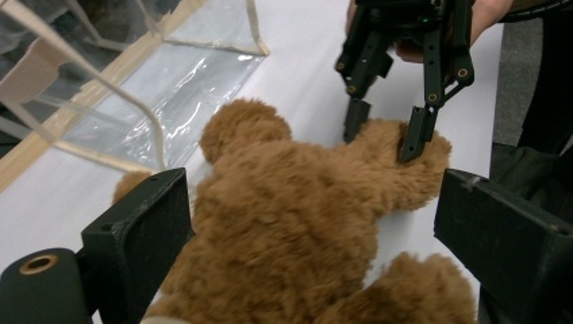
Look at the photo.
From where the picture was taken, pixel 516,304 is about 6.8 cm away.
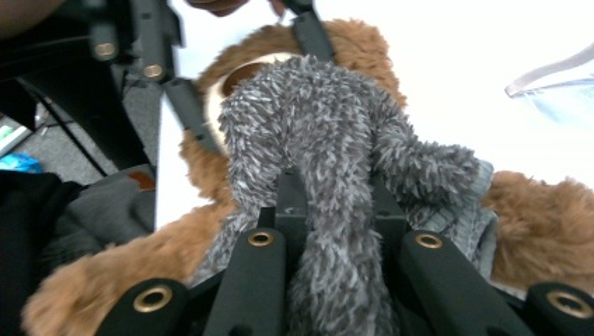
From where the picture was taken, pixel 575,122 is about 23.7 cm away.
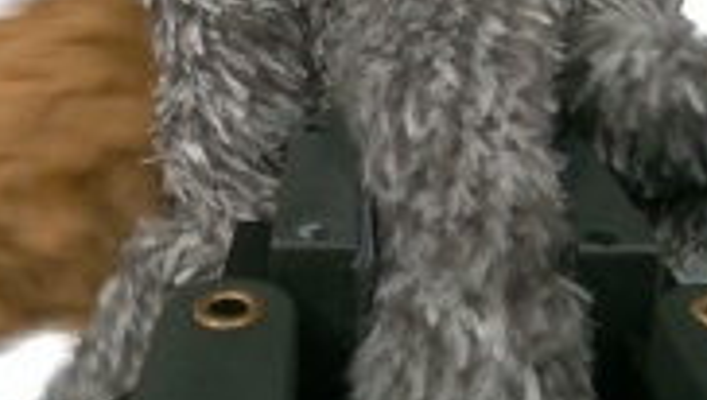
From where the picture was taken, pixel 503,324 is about 6.9 cm away.
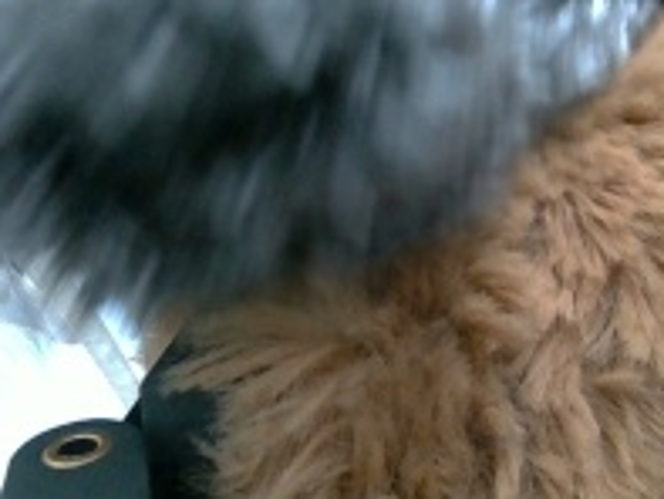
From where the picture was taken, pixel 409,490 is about 7.0 cm away.
